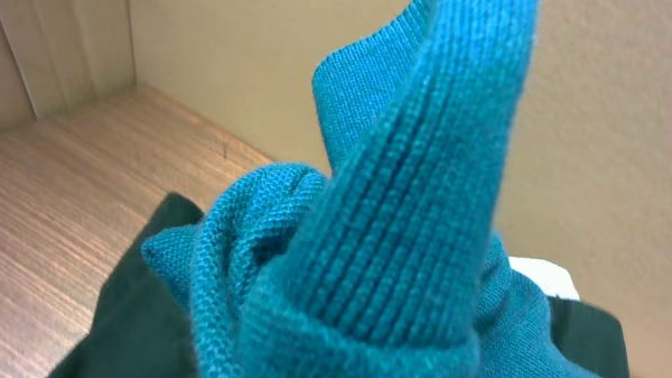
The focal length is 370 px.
- Camera distance of the spot at pixel (x=590, y=337), in cm?
- 19.5 cm.
- How much distance separates the camera from the spot at pixel (x=234, y=105), in cm?
- 36.2 cm.
- Which is closer: the spot at pixel (x=170, y=16), the spot at pixel (x=137, y=66)?
- The spot at pixel (x=170, y=16).
- Pick the nearer of the spot at pixel (x=654, y=360) and the spot at pixel (x=169, y=319).
- The spot at pixel (x=169, y=319).
- How far does the camera sit from the spot at pixel (x=313, y=147), in cm?
- 34.1 cm.
- Tell me the distance between the spot at pixel (x=234, y=105) and the spot at pixel (x=170, y=16). Give it in cm.
- 10.0 cm.
